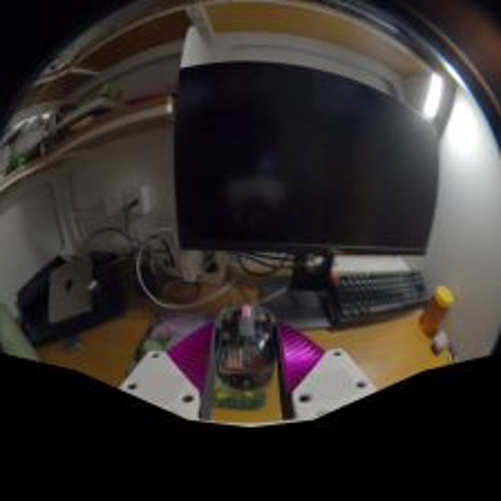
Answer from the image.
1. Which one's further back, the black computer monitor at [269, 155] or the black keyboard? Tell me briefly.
Probably the black keyboard.
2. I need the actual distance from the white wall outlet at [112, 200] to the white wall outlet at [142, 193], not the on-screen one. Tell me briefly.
About 12.5 cm, straight-line.
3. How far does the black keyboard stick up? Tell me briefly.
It's 7.2 cm tall.
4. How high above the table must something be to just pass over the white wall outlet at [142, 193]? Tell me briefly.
Its top is 25.1 cm up.
